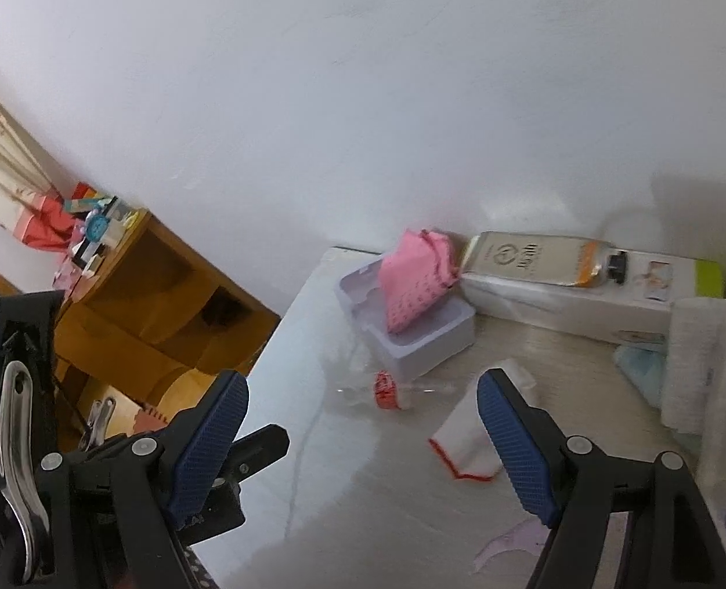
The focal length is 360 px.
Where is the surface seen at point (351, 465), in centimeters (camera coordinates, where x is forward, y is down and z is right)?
(27.4, 14.3, -0.9)

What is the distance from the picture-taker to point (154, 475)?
66 millimetres

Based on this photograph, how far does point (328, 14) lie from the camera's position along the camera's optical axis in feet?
0.516

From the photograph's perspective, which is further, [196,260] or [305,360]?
[196,260]

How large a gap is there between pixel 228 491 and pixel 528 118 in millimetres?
223

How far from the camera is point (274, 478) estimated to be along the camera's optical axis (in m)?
0.297

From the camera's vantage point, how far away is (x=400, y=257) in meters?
0.285

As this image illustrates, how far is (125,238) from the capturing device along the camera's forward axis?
3.146ft

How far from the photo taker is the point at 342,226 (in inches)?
15.48

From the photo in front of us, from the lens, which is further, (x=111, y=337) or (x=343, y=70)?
(x=111, y=337)

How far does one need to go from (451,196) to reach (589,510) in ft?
0.764

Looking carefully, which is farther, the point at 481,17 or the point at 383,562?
the point at 383,562

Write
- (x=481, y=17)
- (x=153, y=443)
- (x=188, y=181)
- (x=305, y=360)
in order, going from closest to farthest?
(x=153, y=443) < (x=481, y=17) < (x=305, y=360) < (x=188, y=181)

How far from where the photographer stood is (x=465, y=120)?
7.36 inches

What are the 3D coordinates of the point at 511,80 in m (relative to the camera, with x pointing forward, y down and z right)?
(0.147, -0.108, 0.076)

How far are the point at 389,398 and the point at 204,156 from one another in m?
0.371

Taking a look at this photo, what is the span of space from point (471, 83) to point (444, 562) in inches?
12.01

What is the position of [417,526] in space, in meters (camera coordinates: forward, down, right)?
(0.221, 0.171, 0.040)

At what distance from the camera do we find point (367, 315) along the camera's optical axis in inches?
11.51

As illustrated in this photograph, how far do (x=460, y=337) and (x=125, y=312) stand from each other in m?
1.490

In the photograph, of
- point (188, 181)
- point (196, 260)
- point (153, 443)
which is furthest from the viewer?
point (196, 260)

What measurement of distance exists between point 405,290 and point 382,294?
0.033 meters

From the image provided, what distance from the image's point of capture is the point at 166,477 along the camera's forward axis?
6.5 centimetres
